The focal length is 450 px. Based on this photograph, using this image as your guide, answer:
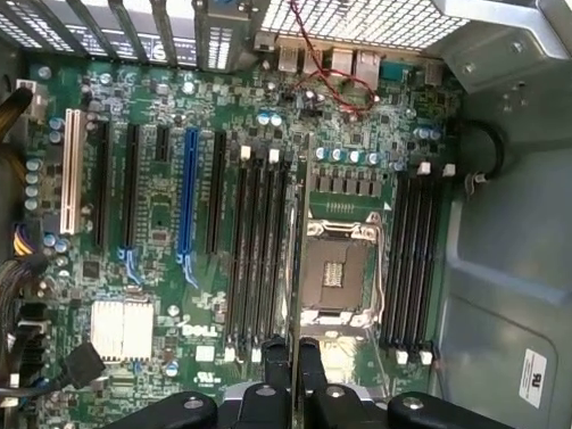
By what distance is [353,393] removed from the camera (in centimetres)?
11.3

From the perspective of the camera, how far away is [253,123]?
333 millimetres

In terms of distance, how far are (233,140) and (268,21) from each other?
8.8 centimetres

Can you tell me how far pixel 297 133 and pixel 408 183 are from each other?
0.312 ft

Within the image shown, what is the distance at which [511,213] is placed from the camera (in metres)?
0.30

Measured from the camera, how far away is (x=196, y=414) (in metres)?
0.10

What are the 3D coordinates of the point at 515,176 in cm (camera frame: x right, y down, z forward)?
(14.7, -2.4, 29.8)

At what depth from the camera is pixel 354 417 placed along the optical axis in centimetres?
9.8

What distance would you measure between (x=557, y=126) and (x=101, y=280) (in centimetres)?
30.9

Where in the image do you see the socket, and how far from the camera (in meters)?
[338, 271], 0.351 meters

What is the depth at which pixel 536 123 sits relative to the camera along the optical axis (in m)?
0.28

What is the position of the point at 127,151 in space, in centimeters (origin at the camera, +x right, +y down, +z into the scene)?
(-11.1, -4.4, 30.8)

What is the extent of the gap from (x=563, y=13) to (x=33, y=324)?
362 millimetres

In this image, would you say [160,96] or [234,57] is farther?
[160,96]

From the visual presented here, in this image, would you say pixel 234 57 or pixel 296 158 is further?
pixel 296 158

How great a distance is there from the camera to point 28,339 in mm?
301

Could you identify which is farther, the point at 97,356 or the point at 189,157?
the point at 189,157

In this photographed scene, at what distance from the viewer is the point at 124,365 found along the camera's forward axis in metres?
0.33

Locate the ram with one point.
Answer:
[300, 237]
